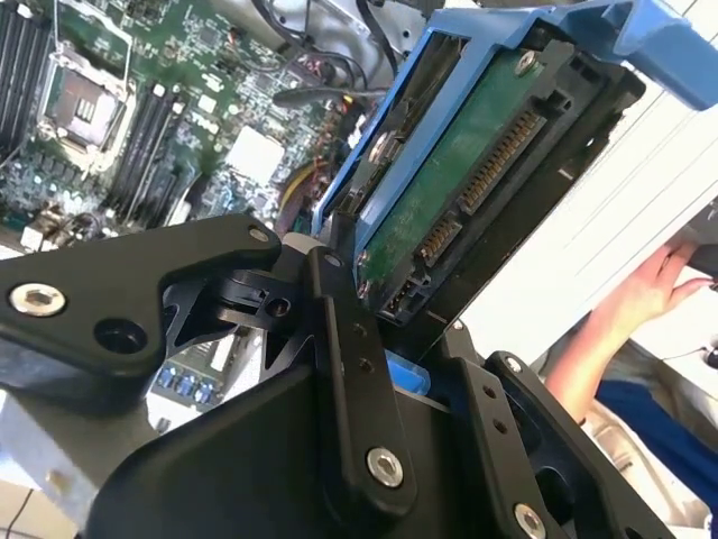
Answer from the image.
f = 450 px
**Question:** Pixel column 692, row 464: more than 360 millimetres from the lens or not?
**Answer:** Yes.

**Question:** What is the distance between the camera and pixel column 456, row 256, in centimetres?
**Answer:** Around 10.8 centimetres.

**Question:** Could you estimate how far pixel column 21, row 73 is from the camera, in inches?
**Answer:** Around 16.3 inches.

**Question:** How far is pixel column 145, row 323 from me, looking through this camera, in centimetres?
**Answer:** Around 7.0 centimetres.

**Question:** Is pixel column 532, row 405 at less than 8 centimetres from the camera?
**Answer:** No.

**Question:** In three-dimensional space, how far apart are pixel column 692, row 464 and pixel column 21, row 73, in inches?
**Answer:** Around 48.6 inches.

